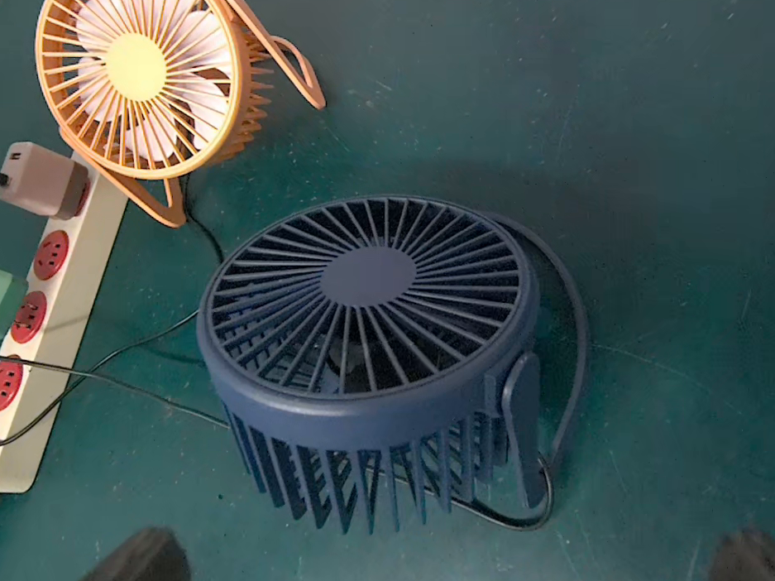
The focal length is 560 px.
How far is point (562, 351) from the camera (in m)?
0.275
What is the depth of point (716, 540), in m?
0.225
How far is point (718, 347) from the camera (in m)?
0.248
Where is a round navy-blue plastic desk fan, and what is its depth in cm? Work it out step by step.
Position in the image: (363, 311)
Edges: (209, 376), (536, 354)
Size in the image = √((536 − 209)² + (376 − 354)²) = 328 px
True size ≈ 11.2 cm
Depth = focal length × true size / size in the image = 560 × 11.2 / 328 = 19.1 cm
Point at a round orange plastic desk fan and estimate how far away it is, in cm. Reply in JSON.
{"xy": [142, 64], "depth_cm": 35.2}
